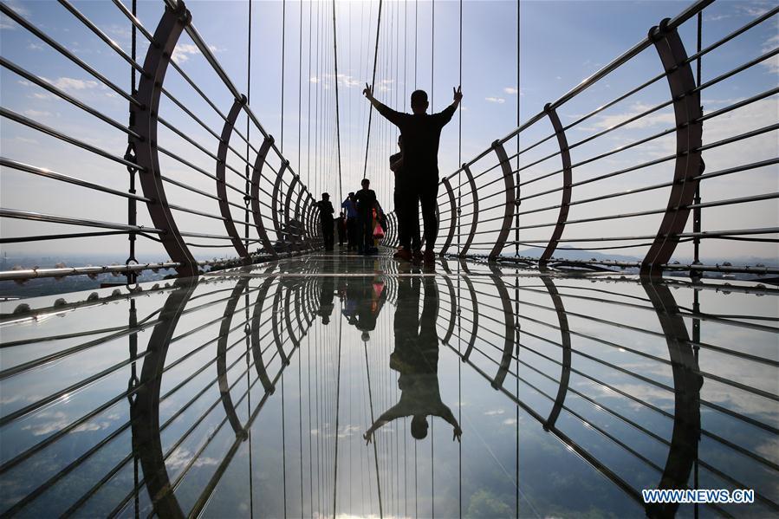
**Question:** closer to camera: the railing post near <683, 145> or the standing person silhouette near <421, 152>?
**Answer:** The railing post.

**Question:** Is the separation between pixel <679, 89> and the camera under 1.3m?
**Answer:** No.

**Question:** Work out how far the railing post near <683, 145> is from the standing person silhouette near <421, 152>.
**Answer:** 2.26m.

